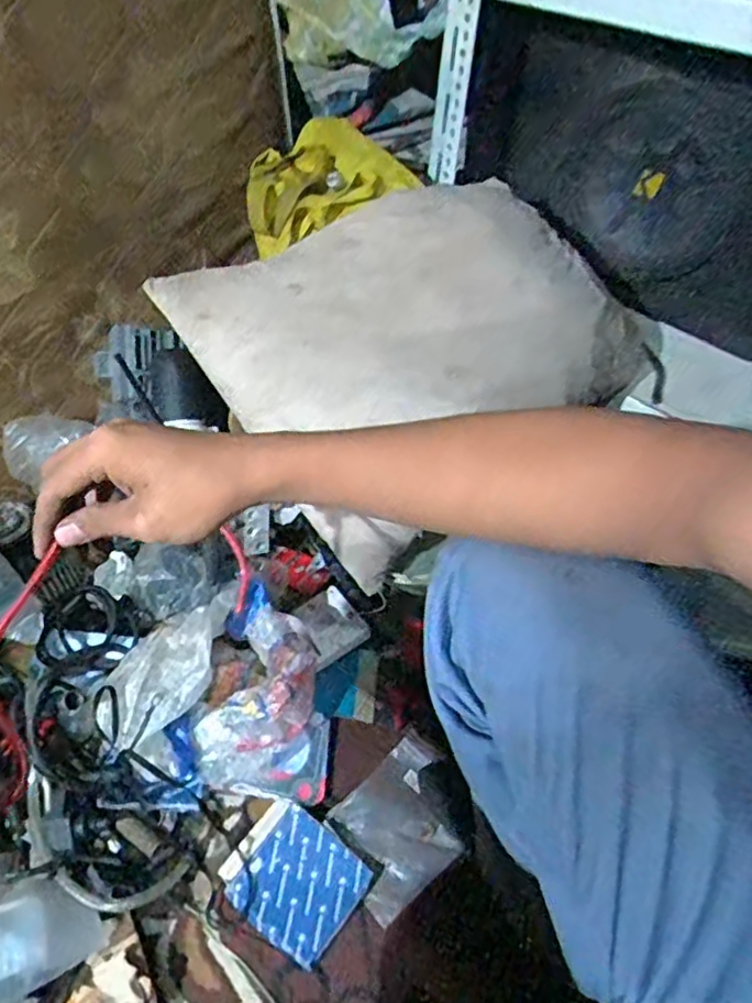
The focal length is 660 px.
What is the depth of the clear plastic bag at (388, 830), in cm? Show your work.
Edges: (412, 734), (383, 927)
True size ~ 21.5 cm
Size in pixels = sqrt((412 - 383)**2 + (927 - 734)**2) = 195 px
Depth = focal length * true size / size in pixels = 660 * 21.5 / 195 = 72.8 cm
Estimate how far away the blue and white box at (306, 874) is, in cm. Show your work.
Edges: (245, 840), (347, 922)
True size ~ 13.6 cm
Size in pixels = sqrt((347 - 245)**2 + (922 - 840)**2) = 131 px
Depth = focal length * true size / size in pixels = 660 * 13.6 / 131 = 68.5 cm
